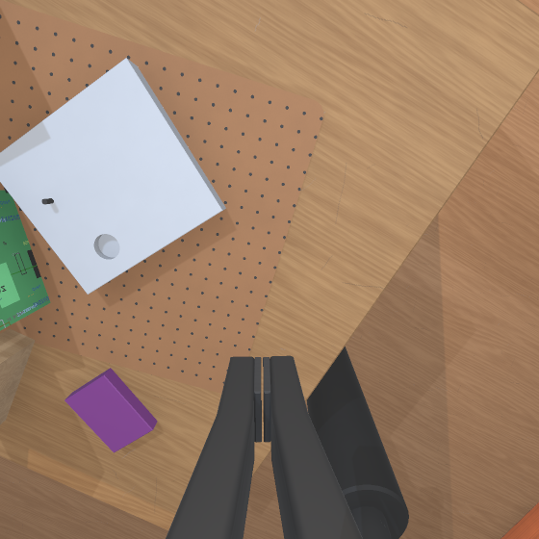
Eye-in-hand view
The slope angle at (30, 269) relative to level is 90°.
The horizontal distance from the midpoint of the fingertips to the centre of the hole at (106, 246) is 0.14m.
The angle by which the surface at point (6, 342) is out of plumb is 0°.
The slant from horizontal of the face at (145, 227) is 0°.
